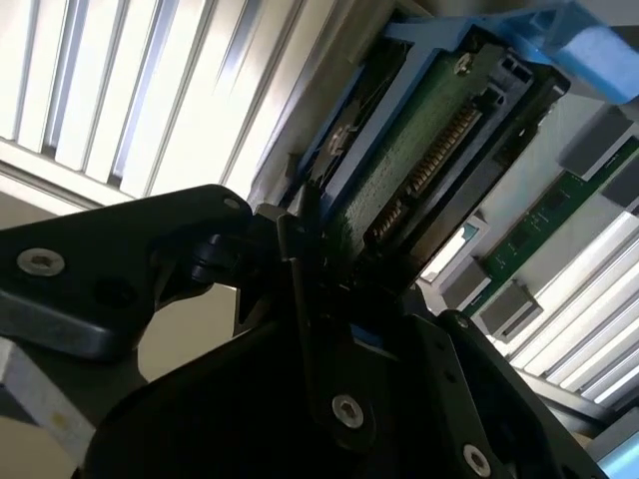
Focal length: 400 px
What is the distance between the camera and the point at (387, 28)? 17 centimetres
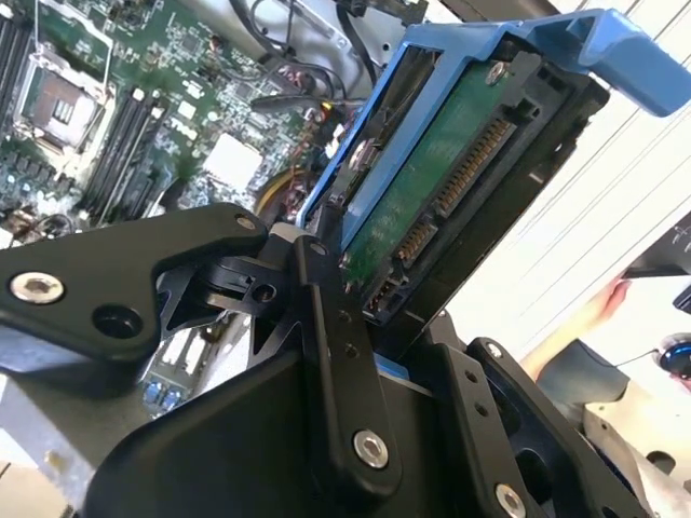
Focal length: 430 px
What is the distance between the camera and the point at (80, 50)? 39 centimetres
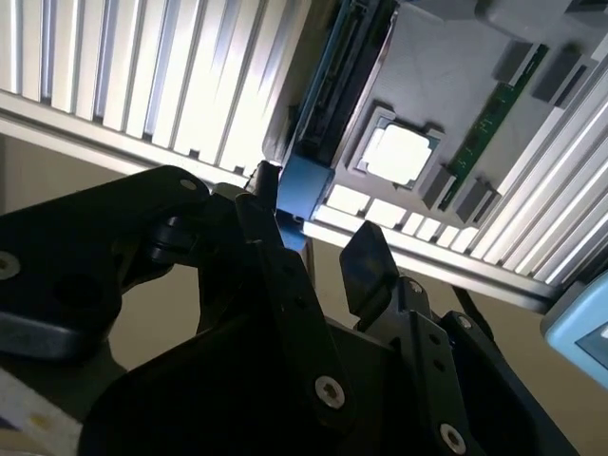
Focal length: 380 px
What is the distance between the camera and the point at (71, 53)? 28 centimetres
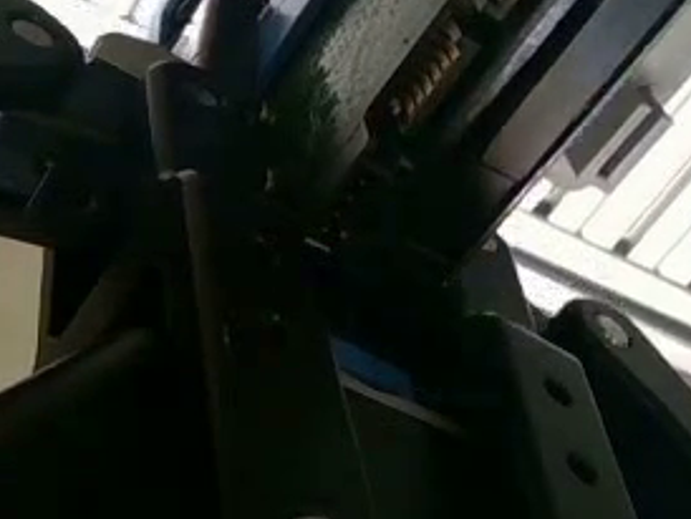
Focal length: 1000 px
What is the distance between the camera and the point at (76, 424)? 8 centimetres
